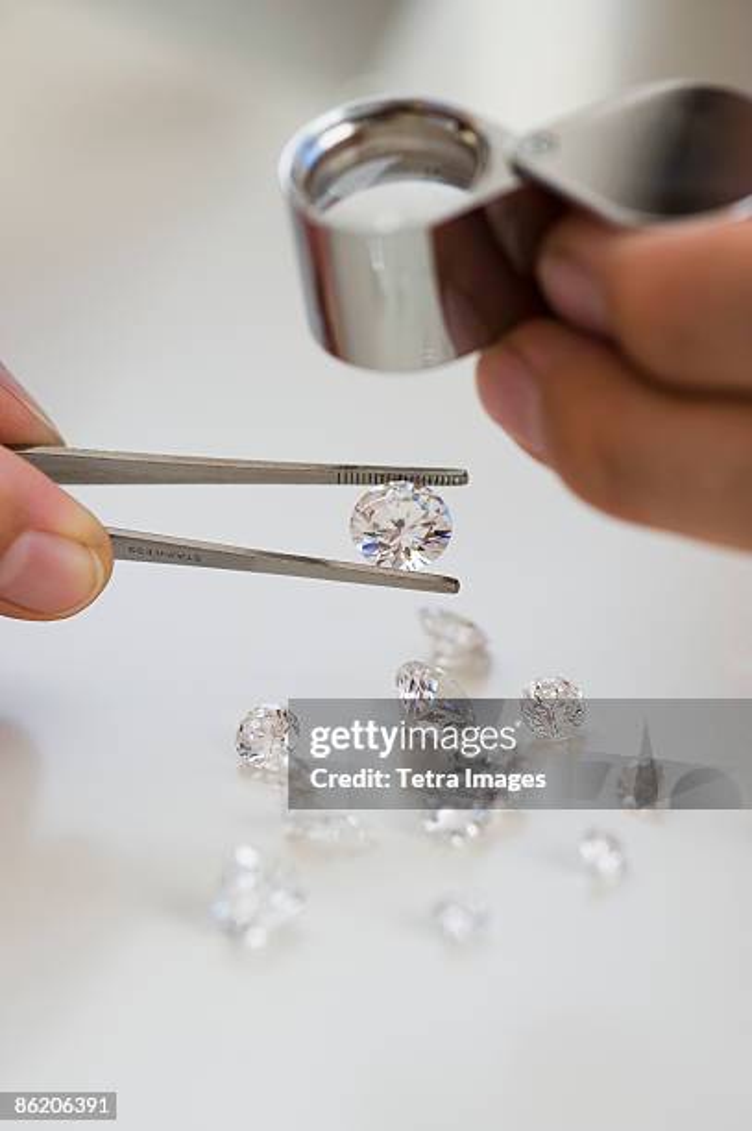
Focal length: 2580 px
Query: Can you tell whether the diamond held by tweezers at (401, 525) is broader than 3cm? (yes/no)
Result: No
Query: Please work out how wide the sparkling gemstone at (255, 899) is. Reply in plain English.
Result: 1.1cm, roughly.
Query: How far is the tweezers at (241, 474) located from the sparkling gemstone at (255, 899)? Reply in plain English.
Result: 5.3cm or so.
